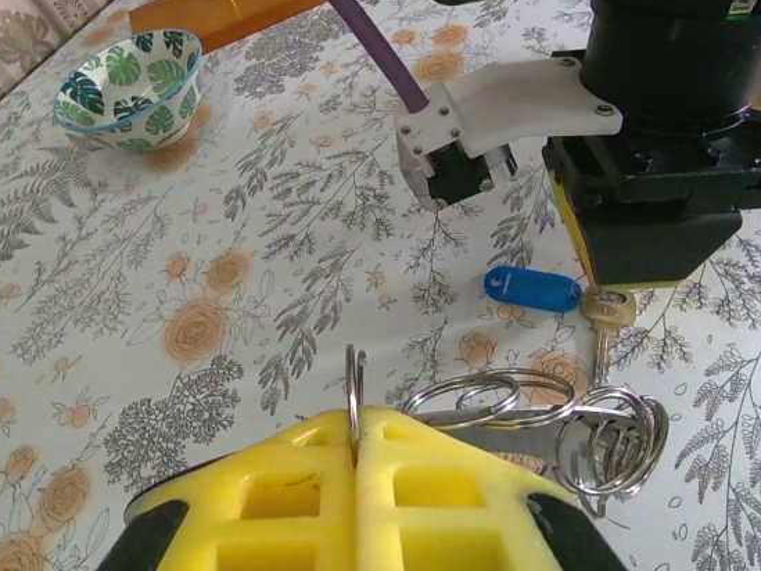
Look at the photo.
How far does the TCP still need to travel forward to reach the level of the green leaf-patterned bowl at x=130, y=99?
39.9 cm
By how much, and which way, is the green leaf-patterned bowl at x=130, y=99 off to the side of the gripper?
left by 18.9 cm
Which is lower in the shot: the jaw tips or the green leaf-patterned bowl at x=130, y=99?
the jaw tips
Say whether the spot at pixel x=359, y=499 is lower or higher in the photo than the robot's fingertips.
lower
